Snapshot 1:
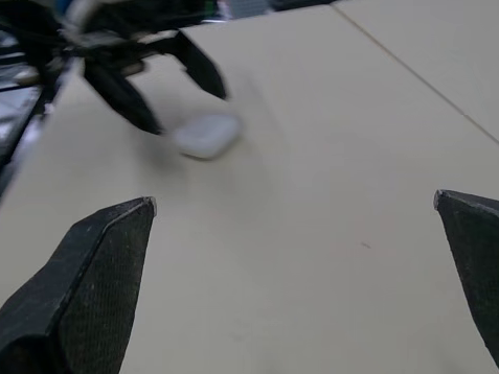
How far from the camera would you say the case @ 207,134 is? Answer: Maybe 357 millimeters.
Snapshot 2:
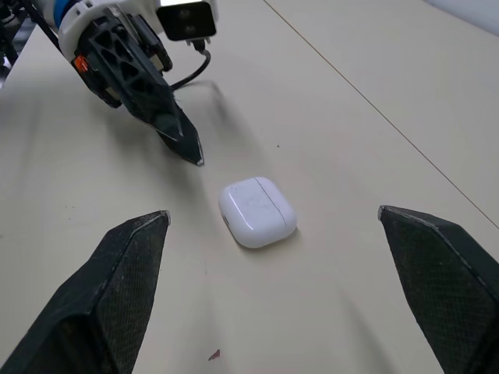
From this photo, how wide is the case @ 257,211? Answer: Around 47 millimeters, I'd say.
